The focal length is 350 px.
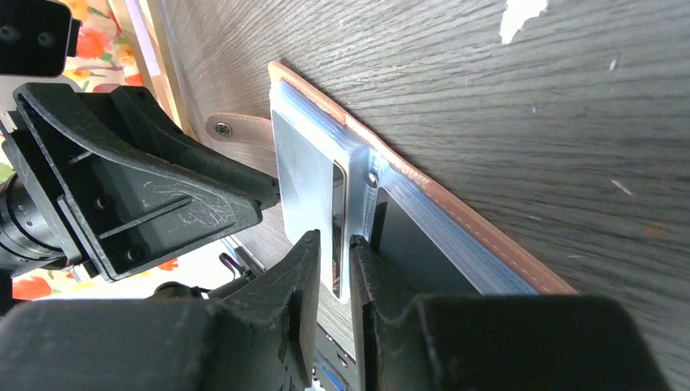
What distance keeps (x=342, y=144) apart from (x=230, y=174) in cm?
10.1

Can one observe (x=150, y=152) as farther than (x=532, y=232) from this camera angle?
Yes

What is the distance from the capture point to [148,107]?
214 millimetres

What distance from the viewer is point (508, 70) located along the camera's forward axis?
0.07 meters

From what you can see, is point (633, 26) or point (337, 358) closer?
point (633, 26)

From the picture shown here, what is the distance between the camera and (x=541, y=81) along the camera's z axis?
0.07 meters

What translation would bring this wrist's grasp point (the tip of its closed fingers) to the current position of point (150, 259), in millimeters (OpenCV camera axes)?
(-94, 12, 29)

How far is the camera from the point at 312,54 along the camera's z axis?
5.45 inches

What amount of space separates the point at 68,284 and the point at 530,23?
1.431 ft

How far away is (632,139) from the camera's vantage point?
0.06 meters

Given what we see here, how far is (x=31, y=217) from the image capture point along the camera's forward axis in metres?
0.19

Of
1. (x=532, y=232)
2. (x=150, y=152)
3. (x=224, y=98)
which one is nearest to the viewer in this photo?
(x=532, y=232)

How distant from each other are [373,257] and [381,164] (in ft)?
0.10

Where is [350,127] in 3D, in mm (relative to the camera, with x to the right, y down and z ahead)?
(3, -26, 129)

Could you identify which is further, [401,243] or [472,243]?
[401,243]

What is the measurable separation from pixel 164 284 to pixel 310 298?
37.9 centimetres

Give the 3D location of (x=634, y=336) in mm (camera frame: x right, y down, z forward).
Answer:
(27, 13, 32)

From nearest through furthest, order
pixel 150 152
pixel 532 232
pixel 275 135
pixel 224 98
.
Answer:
pixel 532 232 < pixel 275 135 < pixel 150 152 < pixel 224 98

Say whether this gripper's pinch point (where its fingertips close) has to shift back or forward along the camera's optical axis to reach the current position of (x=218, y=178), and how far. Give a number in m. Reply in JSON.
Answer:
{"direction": "forward", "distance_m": 0.053}

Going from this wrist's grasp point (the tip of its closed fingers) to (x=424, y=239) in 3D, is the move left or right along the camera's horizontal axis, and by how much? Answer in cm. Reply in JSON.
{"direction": "right", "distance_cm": 2.8}

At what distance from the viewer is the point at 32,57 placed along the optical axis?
0.618 ft

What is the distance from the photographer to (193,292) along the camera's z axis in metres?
0.41

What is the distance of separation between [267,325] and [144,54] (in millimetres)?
405

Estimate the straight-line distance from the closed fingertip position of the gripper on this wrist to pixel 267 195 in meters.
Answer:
0.07

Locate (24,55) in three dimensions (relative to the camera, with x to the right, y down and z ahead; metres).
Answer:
(-0.168, -0.076, 0.185)

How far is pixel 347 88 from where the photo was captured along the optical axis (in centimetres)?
12.6

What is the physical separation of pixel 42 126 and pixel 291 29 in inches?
4.84
